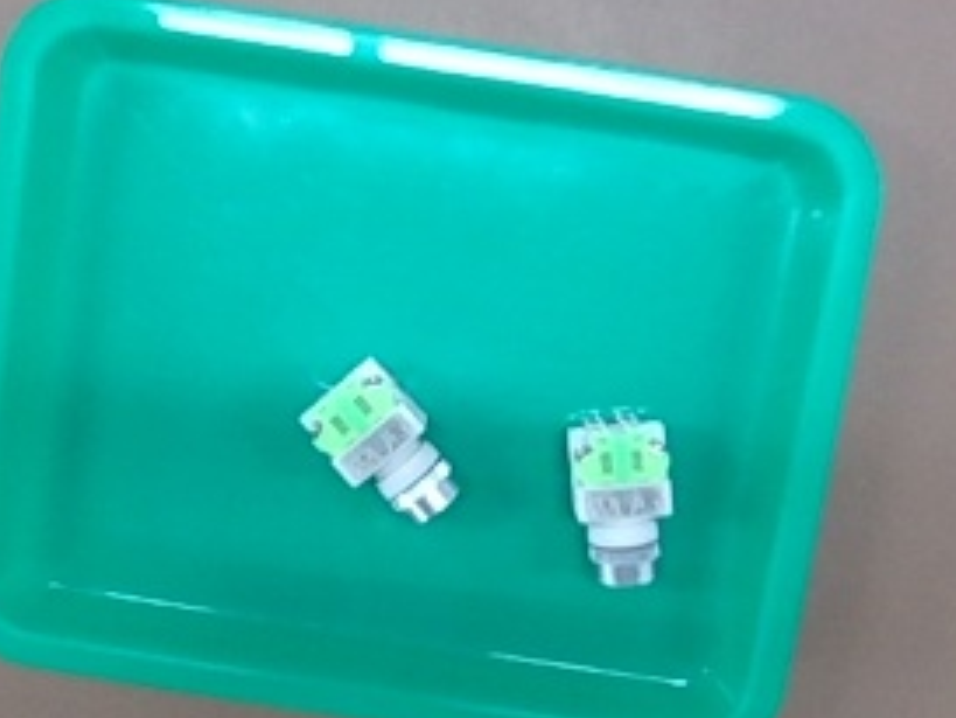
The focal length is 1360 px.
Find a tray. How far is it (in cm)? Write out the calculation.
Location: (239, 197)
Endpoints: (350, 717), (454, 42)
Size in the image = sqrt((454 - 350)^2 + (717 - 42)^2) = 683 px
Actual size ≈ 26.5 cm
Depth = focal length * actual size / size in the image = 1360 * 26.5 / 683 = 52.8 cm
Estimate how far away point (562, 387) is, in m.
0.546
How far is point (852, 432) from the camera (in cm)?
54.5
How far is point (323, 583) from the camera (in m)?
0.559
